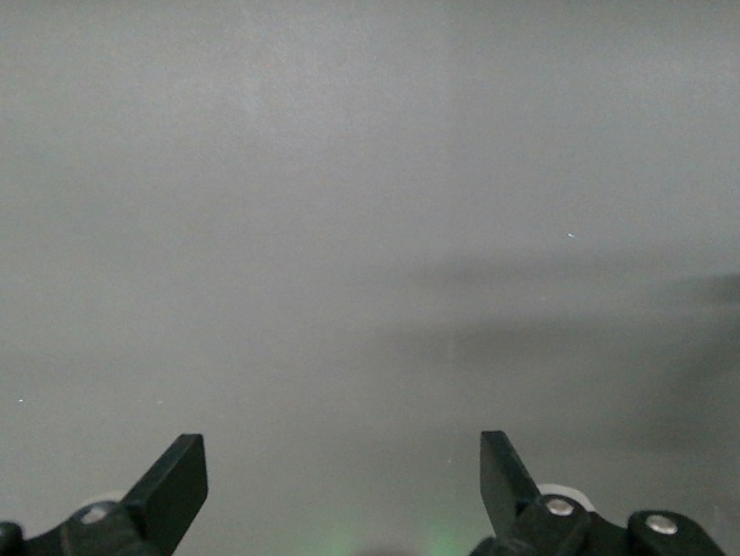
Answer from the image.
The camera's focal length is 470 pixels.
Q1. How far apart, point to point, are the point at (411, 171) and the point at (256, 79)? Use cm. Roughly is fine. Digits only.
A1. 19

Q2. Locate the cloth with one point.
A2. not in view

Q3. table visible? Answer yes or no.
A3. yes

